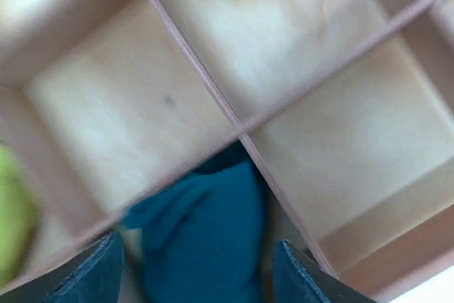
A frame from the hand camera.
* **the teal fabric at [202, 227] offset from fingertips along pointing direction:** 20 mm
